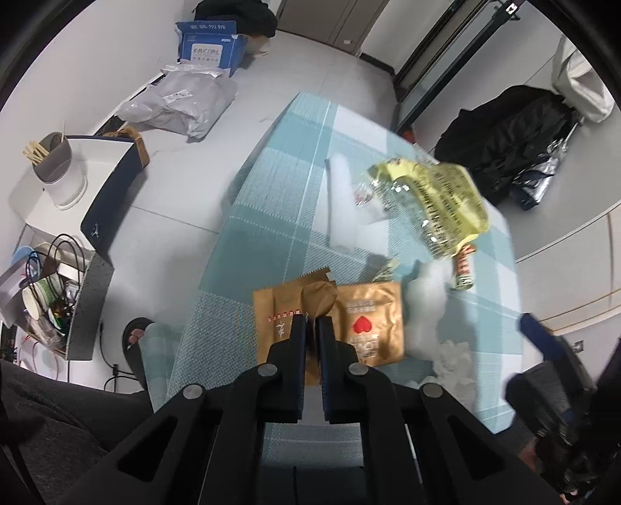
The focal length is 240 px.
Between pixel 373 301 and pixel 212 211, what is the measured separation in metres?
0.570

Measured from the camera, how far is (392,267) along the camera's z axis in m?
0.203

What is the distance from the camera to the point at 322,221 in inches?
7.72

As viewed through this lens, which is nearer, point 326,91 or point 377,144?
point 377,144

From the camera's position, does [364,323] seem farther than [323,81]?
No

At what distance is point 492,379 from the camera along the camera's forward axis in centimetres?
21.2

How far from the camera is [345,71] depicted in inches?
50.97

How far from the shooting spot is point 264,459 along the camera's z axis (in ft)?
0.388

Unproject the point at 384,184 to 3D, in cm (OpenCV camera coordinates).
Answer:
(8.0, -8.6, 23.6)

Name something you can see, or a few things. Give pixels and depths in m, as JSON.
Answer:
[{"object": "red heart", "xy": [361, 324], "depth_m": 0.165}]

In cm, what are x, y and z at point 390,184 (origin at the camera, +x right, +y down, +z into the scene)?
(8.5, -8.5, 23.4)

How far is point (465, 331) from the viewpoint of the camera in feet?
0.716

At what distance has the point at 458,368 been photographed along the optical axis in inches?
6.50

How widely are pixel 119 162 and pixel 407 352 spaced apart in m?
0.584

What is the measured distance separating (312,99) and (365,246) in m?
0.215

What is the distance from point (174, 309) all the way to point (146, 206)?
304mm

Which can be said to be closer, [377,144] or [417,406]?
[417,406]

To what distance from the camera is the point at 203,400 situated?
6.0 centimetres
